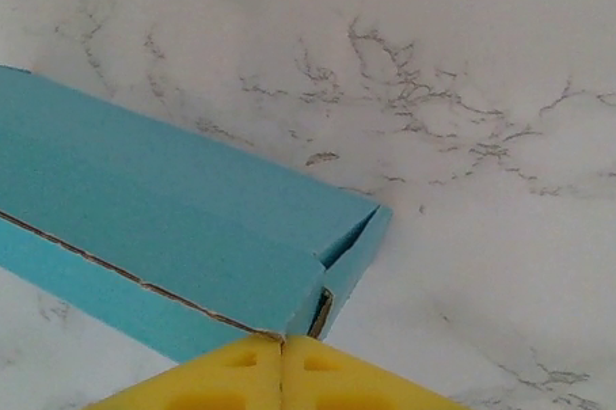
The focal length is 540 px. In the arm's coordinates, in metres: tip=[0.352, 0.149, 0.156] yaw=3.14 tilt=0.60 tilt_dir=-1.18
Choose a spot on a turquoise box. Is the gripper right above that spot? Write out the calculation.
Turquoise box: at (122, 245)
Spot straight below the gripper: (366, 279)
Gap right in the picture ~ -0.040 m
Gap up in the picture ~ 0.020 m
Picture right, in the arm's axes = (cos(yaw), sin(yaw)) = (cos(3.14), sin(3.14)) = (-1.000, 0.002)
Picture up, in the arm's axes = (-sin(yaw), cos(yaw)) = (-0.002, -1.000)
Move = gap right * picture right + gap up * picture up = -0.040 * (-1.000, 0.002) + 0.020 * (-0.002, -1.000) = (0.040, -0.020) m
New position = tip + move = (0.352, 0.149) + (0.040, -0.020) = (0.392, 0.129) m
Length of the move = sqrt(0.040**2 + (-0.020)**2) = 0.045 m
Lined up (within 0.02 m)? 0.045 >= 0.02, so no
